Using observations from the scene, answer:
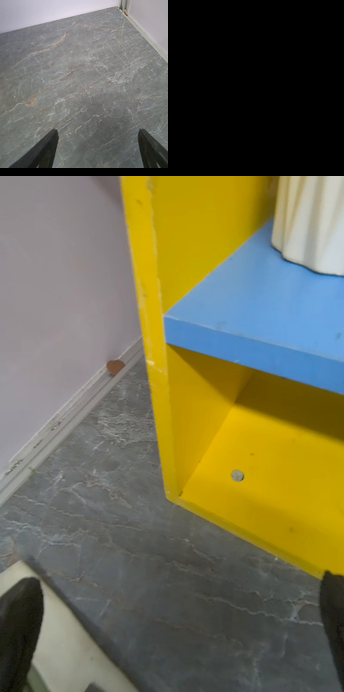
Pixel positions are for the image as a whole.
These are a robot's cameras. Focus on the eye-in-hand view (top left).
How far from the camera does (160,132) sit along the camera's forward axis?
5.26 inches

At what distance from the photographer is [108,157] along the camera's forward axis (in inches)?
5.34

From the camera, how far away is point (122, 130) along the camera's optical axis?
147 millimetres

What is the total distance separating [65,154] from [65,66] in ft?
0.545

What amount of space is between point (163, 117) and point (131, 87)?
7.1cm

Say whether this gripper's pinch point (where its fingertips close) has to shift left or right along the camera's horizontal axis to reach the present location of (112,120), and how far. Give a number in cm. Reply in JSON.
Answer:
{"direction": "right", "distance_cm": 3.5}

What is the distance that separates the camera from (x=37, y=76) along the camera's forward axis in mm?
241

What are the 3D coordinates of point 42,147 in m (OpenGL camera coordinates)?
(-0.032, -0.047, -0.081)

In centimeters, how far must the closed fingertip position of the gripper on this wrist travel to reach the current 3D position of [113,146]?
6.8

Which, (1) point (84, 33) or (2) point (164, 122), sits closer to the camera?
(2) point (164, 122)

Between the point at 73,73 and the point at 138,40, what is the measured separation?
19.7cm

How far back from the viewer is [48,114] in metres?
0.188

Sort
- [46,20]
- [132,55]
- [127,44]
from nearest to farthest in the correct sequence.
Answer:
[132,55] → [127,44] → [46,20]

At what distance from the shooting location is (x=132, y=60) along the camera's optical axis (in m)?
0.213

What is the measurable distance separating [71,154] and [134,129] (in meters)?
0.105

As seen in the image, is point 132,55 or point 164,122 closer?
point 164,122

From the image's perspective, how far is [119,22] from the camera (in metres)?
0.301

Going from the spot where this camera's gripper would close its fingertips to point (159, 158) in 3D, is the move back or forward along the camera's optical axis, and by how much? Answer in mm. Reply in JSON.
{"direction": "back", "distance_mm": 33}

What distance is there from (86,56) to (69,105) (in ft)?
0.416

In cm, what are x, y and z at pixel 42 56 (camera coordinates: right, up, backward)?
(-11.1, 7.0, -27.4)

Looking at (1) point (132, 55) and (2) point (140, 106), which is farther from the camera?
(1) point (132, 55)

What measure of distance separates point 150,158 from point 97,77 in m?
0.153

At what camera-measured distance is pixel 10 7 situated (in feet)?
1.141

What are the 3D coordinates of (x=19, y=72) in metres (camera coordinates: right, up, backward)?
(-0.159, 0.028, -0.260)

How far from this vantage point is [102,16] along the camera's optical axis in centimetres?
33.7

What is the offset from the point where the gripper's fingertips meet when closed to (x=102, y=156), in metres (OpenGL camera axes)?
(0.014, -0.050, -0.043)

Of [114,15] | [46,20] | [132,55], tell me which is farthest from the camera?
[46,20]
